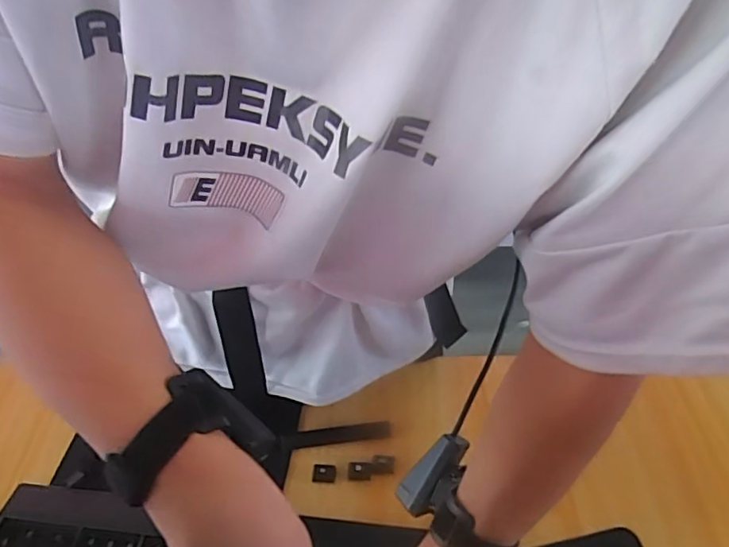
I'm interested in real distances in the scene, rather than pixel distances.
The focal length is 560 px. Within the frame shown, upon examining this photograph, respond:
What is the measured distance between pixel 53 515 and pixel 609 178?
562mm

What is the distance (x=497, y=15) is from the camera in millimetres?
236

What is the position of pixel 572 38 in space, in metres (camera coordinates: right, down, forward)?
(0.084, -0.095, 0.226)

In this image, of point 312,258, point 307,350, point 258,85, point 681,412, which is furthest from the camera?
point 681,412

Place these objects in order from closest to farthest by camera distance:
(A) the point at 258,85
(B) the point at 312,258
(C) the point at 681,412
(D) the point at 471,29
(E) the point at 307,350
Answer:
1. (D) the point at 471,29
2. (A) the point at 258,85
3. (B) the point at 312,258
4. (E) the point at 307,350
5. (C) the point at 681,412

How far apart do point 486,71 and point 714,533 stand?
506 mm

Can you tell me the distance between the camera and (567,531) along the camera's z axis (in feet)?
1.742

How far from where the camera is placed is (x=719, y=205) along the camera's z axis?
0.268m

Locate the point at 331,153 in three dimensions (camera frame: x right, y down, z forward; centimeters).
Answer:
(-1.7, -6.0, 28.1)

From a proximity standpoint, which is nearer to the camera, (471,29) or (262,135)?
(471,29)

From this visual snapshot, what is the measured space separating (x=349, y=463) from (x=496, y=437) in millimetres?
213

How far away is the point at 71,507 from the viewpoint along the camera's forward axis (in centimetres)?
53.5

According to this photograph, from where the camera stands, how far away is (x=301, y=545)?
30.6 centimetres

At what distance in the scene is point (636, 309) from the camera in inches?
11.97

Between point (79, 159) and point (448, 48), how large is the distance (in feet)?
0.742

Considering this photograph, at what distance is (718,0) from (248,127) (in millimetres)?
217

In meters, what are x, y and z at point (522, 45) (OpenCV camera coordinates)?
(0.067, -0.096, 0.236)

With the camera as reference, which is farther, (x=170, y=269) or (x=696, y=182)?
(x=170, y=269)

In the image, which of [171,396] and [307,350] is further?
[307,350]

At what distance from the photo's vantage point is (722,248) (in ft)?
0.900

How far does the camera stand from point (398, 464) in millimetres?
564

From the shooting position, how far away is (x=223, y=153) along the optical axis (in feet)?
1.008

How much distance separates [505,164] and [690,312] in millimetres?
127
